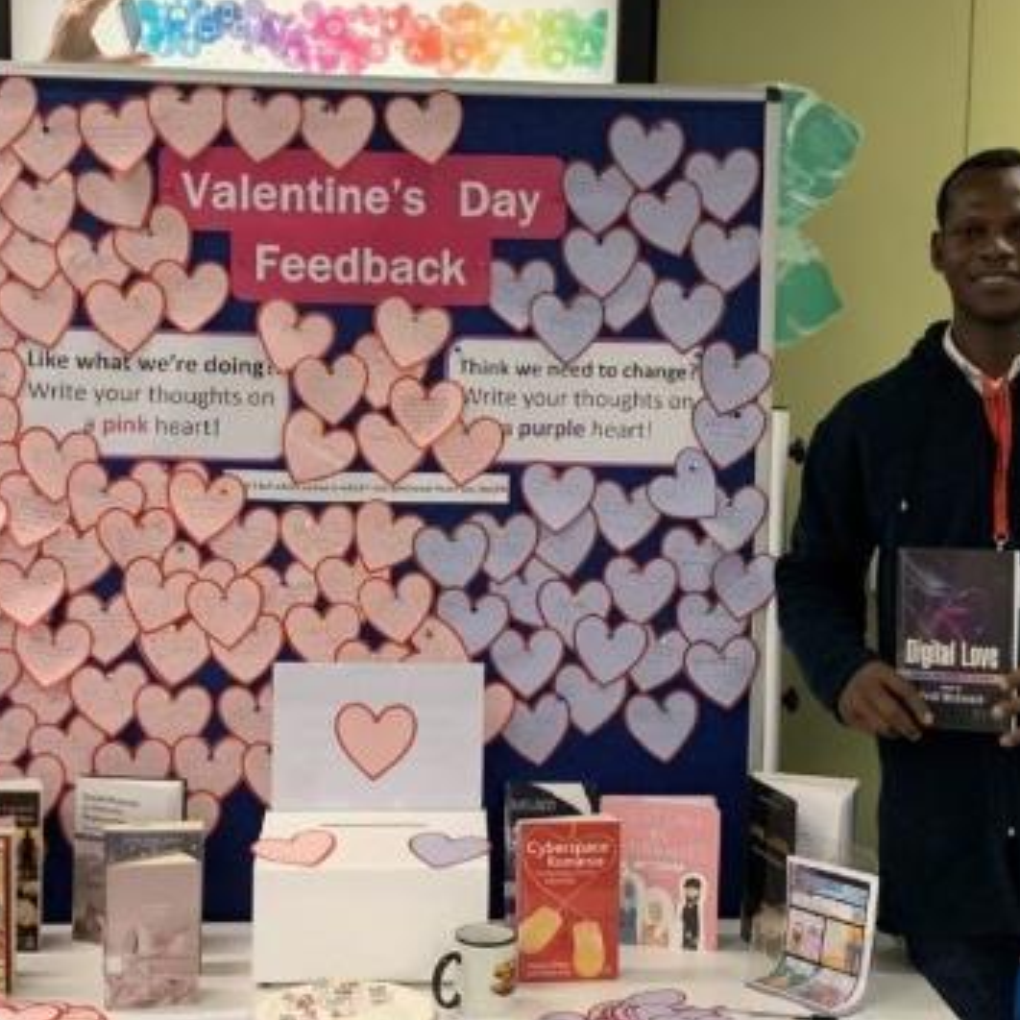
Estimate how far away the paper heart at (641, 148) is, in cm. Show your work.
Edge pixels: (608, 143), (684, 143)
Physical span ≈ 10.7 cm
Apparent span = 684 - 608 = 76 px
Focal length ≈ 1600 px
Depth = focal length × physical span / apparent span = 1600 × 10.7 / 76 = 225.3 cm
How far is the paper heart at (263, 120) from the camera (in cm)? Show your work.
Edge pixels: (226, 122), (299, 122)
Physical span ≈ 10.1 cm
Apparent span = 299 - 226 = 73 px
Depth = focal length × physical span / apparent span = 1600 × 10.1 / 73 = 221.4 cm
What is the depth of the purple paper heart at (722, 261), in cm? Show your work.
Edge pixels: (690, 254), (761, 255)
Physical span ≈ 10.0 cm
Apparent span = √((761 - 690)² + (255 - 254)²) = 71 px
Depth = focal length × physical span / apparent span = 1600 × 10.0 / 71 = 225.4 cm
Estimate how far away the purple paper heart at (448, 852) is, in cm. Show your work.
Edge pixels: (409, 850), (489, 850)
Physical span ≈ 10.2 cm
Apparent span = 489 - 409 = 80 px
Depth = focal length × physical span / apparent span = 1600 × 10.2 / 80 = 204.0 cm
